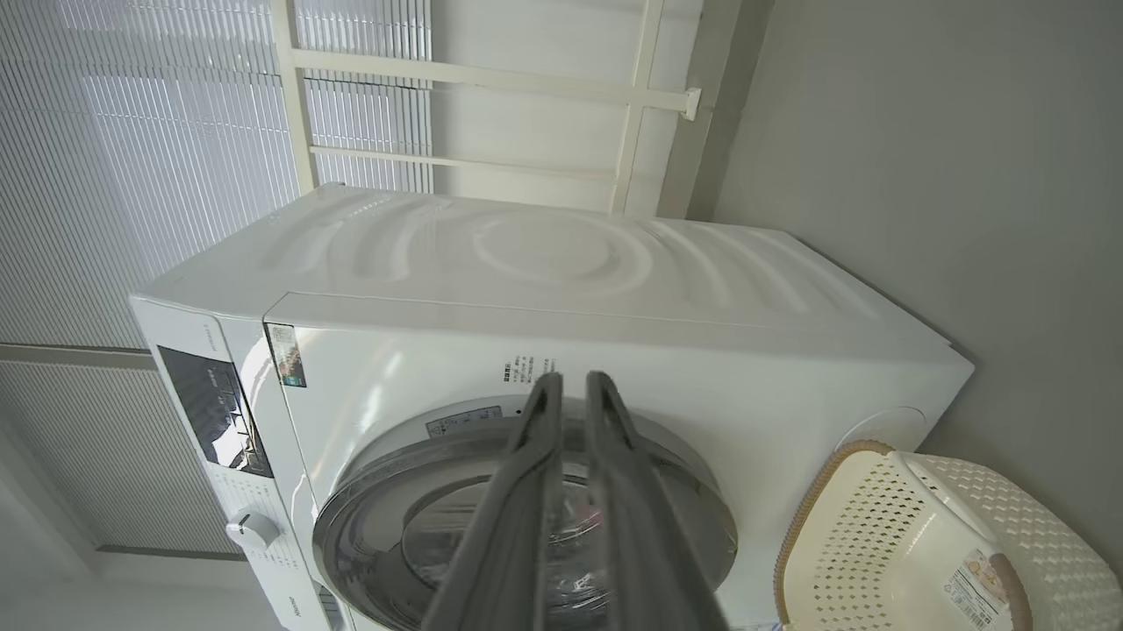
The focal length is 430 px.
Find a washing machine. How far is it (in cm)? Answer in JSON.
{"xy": [356, 334], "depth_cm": 36.9}
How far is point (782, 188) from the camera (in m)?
0.803
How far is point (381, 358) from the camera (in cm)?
38.3
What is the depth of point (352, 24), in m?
0.911
